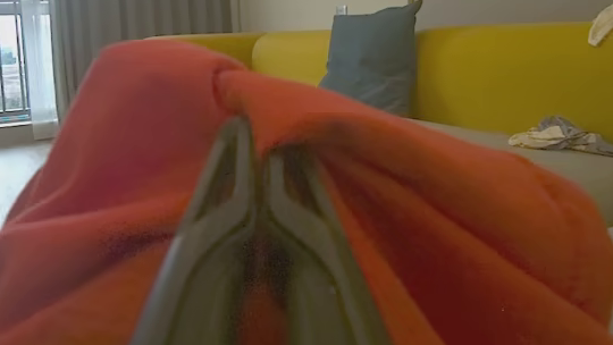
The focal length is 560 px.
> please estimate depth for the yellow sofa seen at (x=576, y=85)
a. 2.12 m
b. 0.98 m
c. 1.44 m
c. 1.44 m
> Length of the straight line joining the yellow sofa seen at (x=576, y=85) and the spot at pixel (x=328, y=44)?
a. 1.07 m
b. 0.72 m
a. 1.07 m
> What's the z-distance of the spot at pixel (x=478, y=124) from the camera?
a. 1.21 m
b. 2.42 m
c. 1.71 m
c. 1.71 m
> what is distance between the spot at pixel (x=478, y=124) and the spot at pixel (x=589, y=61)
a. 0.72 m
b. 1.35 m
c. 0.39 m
c. 0.39 m
